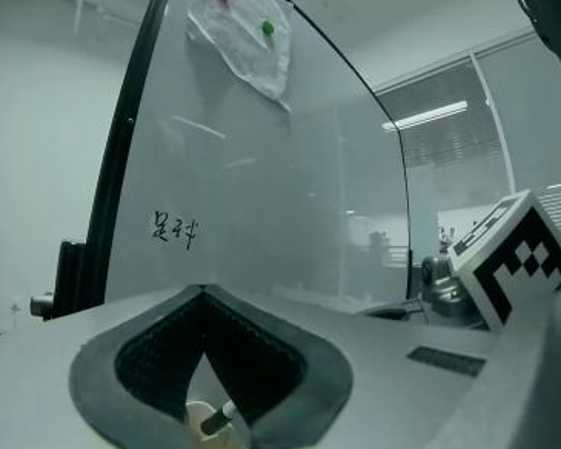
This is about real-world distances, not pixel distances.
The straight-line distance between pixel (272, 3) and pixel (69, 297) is fifty-eight centimetres.
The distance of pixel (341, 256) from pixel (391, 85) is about two hundred fifteen centimetres.
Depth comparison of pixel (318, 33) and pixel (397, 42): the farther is pixel (397, 42).
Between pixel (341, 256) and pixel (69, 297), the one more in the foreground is pixel (69, 297).
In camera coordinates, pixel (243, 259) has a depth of twenty-seven centimetres.
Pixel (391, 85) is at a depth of one hundred ninety-three centimetres.
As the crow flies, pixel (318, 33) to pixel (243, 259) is sixty-one centimetres.
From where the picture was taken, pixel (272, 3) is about thirty-five centimetres away.
